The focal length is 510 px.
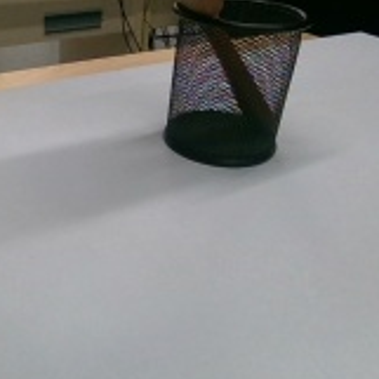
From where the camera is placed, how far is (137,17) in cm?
171.6

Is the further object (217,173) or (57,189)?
(217,173)

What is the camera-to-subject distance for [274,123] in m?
0.368

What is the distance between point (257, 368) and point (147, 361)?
4.5 centimetres

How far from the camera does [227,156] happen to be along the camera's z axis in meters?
0.362

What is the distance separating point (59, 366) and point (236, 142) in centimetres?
20.5

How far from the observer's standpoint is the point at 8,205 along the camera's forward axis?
0.946 ft

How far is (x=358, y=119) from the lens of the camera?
1.542 feet

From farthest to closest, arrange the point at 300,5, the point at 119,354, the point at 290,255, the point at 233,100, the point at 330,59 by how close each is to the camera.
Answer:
the point at 300,5 → the point at 330,59 → the point at 233,100 → the point at 290,255 → the point at 119,354

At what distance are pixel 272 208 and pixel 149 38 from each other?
1.573 meters

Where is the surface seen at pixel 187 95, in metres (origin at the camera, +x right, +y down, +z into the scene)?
(-0.003, -0.064, 0.352)

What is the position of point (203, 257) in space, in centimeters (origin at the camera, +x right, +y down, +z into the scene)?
(0.6, 3.5, 27.6)

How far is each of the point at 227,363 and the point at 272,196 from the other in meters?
0.143

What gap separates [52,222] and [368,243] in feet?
0.579

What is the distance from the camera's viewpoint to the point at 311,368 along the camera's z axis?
224 millimetres

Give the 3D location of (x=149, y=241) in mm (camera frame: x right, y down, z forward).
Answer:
(-22, 28, 280)

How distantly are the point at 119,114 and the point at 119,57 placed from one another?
215mm

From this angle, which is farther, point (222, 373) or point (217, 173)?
point (217, 173)

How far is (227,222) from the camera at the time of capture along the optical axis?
0.308m

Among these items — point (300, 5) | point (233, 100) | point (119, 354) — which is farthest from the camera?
point (300, 5)

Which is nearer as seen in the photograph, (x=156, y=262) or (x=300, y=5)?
(x=156, y=262)

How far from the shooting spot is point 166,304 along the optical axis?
24.1 cm

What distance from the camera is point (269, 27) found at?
0.314 meters
